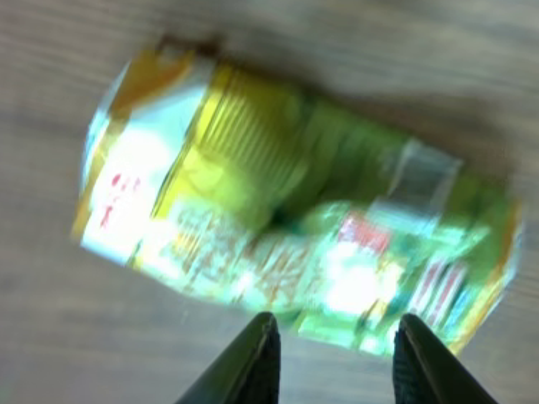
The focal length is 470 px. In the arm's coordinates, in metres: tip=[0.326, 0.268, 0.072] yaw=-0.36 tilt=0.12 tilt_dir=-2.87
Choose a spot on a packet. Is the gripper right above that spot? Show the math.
Packet: pixel (263, 198)
Spot straight below the gripper: (350, 209)
Offset right in the image ≈ -0.026 m
Offset up in the image ≈ 0.003 m
Image right, in the arm's axes = (cos(yaw), sin(yaw)) = (cos(-0.36), sin(-0.36)) = (0.936, -0.352)
Image up, in the arm's axes = (-sin(yaw), cos(yaw)) = (0.352, 0.936)
Move = offset right × image right + offset up × image up = -0.026 × (0.936, -0.352) + 0.003 × (0.352, 0.936) = (-0.023, 0.012) m
New position = tip + move = (0.326, 0.268) + (-0.023, 0.012) = (0.303, 0.280) m
Length of the move = √((-0.023)² + 0.012²) = 0.026 m
Lined up (within 0.02 m)? 0.026 ≥ 0.02, so no
